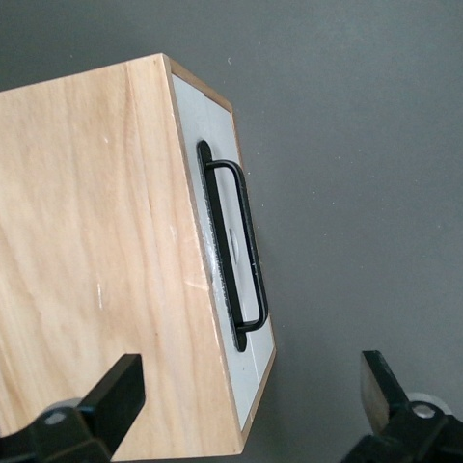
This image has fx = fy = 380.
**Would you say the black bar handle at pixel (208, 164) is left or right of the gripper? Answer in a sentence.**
Compared with the jaws, the black bar handle at pixel (208, 164) is off to the left.

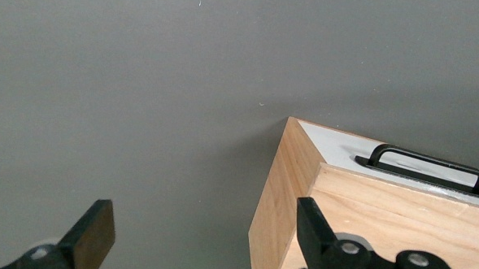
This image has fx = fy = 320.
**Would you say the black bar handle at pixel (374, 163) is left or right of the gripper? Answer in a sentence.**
Compared with the jaws, the black bar handle at pixel (374, 163) is off to the right.

